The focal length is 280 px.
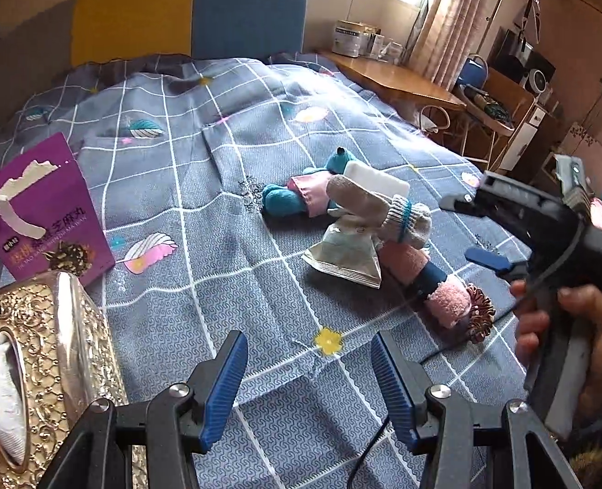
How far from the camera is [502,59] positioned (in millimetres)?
1373

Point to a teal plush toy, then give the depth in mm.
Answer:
(288, 198), 331 mm

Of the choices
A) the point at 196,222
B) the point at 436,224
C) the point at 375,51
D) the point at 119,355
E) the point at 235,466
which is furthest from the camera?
the point at 375,51

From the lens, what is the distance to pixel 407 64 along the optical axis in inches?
47.62

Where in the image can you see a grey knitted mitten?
(388, 214)

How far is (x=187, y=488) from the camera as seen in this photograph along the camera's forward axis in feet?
0.127

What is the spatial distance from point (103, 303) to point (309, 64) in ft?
2.994

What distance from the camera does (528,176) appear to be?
5.904 ft

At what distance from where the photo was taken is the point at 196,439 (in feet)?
0.192

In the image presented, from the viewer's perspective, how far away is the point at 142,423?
6.1 centimetres

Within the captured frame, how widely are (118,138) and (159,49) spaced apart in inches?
17.18

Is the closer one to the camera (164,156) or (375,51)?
(164,156)

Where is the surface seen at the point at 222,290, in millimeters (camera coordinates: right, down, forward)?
(-77, 44, 265)

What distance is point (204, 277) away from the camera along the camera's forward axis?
0.883 feet

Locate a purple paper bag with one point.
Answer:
[45,216]

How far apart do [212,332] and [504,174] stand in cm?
246.5

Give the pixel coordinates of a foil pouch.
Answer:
(347, 255)

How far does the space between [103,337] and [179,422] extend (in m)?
0.158

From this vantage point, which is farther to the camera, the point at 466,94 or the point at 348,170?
the point at 466,94

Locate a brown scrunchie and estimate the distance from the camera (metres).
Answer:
(480, 315), 0.270 metres

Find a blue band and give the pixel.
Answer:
(429, 283)

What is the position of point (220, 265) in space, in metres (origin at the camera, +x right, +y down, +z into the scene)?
(-0.084, 0.021, 0.282)

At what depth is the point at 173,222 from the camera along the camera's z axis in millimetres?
305
